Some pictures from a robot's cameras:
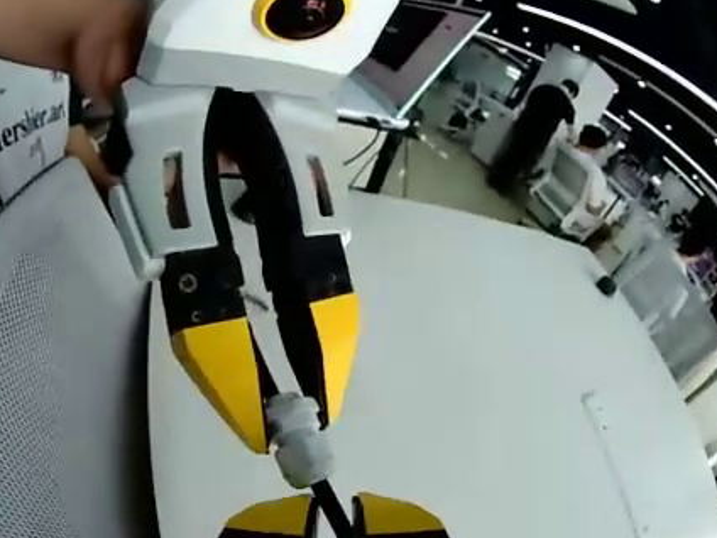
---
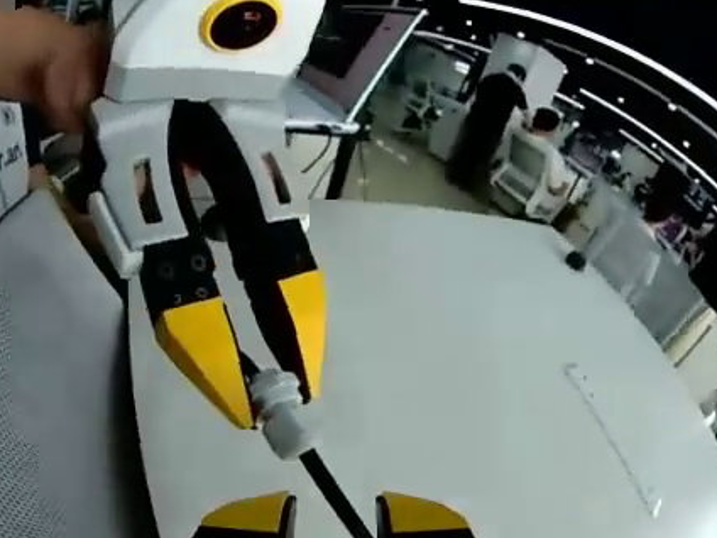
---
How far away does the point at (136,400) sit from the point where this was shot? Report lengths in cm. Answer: 25.1 cm
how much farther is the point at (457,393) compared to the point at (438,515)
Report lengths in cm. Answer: 30.4 cm
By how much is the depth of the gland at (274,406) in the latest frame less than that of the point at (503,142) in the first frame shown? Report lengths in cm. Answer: 322.1 cm
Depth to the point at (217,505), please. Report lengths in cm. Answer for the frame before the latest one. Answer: 20.7 cm
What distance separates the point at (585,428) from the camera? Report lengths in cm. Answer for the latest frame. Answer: 40.2 cm
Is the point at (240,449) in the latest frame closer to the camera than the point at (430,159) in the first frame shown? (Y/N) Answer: Y
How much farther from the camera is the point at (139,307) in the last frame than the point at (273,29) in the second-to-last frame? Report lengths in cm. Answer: 23.6 cm
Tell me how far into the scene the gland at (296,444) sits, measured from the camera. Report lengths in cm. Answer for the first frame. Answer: 10.5 cm
